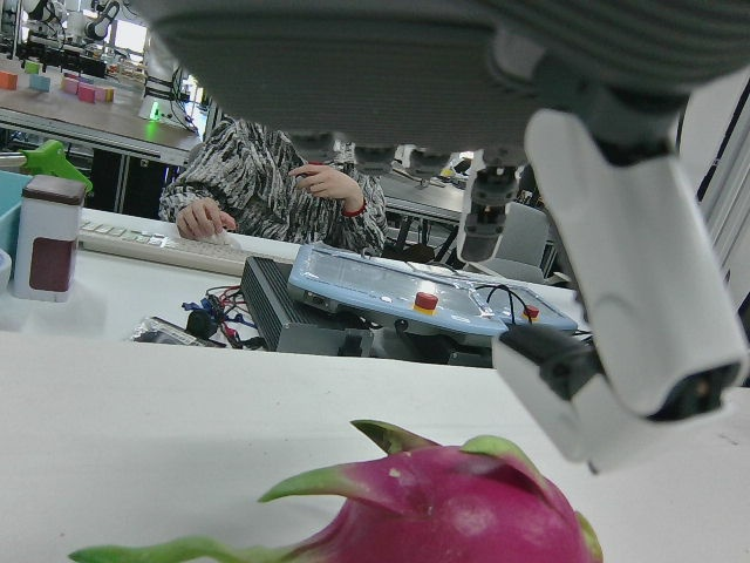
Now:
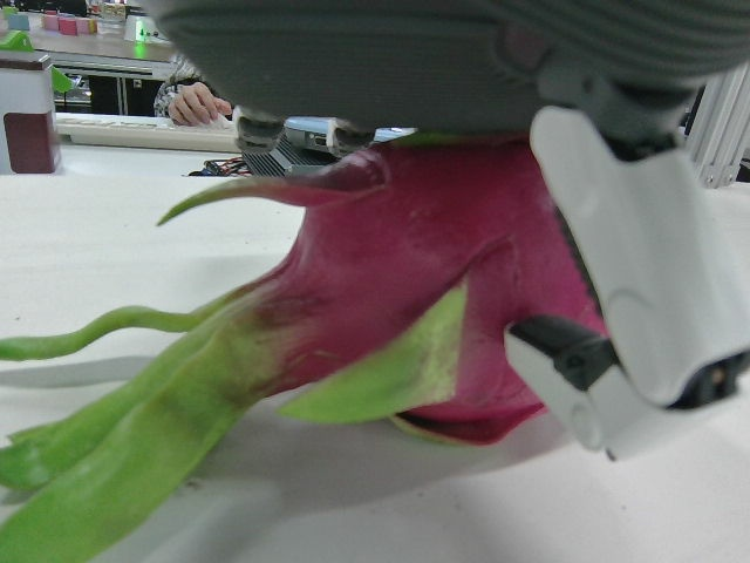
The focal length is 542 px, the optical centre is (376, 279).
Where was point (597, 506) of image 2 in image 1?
out of view
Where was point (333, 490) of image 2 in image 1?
out of view
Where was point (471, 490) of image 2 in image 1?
out of view
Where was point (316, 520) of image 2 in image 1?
out of view
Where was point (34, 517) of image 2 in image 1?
out of view
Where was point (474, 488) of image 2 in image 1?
out of view
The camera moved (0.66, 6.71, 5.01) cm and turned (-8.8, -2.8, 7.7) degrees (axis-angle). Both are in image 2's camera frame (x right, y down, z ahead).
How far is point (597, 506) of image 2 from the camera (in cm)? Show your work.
Same point in image 1: out of view, so can't triangulate
Estimated depth ≈ 16.7 cm
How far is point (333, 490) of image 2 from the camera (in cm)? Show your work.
Same point in image 1: out of view, so can't triangulate
Estimated depth ≈ 16.0 cm
